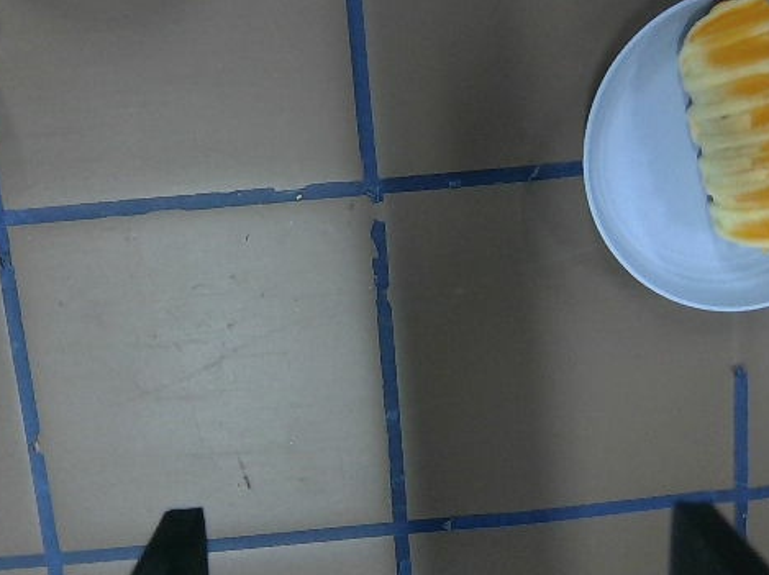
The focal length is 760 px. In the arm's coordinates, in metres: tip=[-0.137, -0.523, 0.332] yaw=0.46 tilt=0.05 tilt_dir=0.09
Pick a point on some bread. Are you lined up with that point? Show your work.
Bread: pixel (738, 59)
Going straight down, the gripper lands at: (373, 271)
Offset right in the picture ≈ 0.214 m
Offset up in the picture ≈ 0.125 m
Picture right, in the arm's axes = (cos(yaw), sin(yaw)) = (cos(0.46), sin(0.46)) = (0.896, 0.444)
Picture up, in the arm's axes = (-sin(yaw), cos(yaw)) = (-0.444, 0.896)
Move = offset right × picture right + offset up × picture up = 0.214 × (0.896, 0.444) + 0.125 × (-0.444, 0.896) = (0.136, 0.207) m
Goal = tip + move = (-0.137, -0.523) + (0.136, 0.207) = (-0.001, -0.316) m
Distance to move = √(0.136² + 0.207²) = 0.248 m
Lined up (within 0.02 m)? 0.248 ≥ 0.02, so no
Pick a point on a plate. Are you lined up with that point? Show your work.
Plate: pixel (648, 202)
Going straight down, the gripper lands at: (373, 271)
Offset right in the picture ≈ 0.180 m
Offset up in the picture ≈ 0.040 m
Picture right, in the arm's axes = (cos(yaw), sin(yaw)) = (cos(0.46), sin(0.46)) = (0.896, 0.444)
Picture up, in the arm's axes = (-sin(yaw), cos(yaw)) = (-0.444, 0.896)
Move = offset right × picture right + offset up × picture up = 0.180 × (0.896, 0.444) + 0.040 × (-0.444, 0.896) = (0.144, 0.116) m
Goal = tip + move = (-0.137, -0.523) + (0.144, 0.116) = (0.007, -0.407) m
Distance to move = √(0.144² + 0.116²) = 0.185 m
Lined up (within 0.02 m)? 0.185 ≥ 0.02, so no
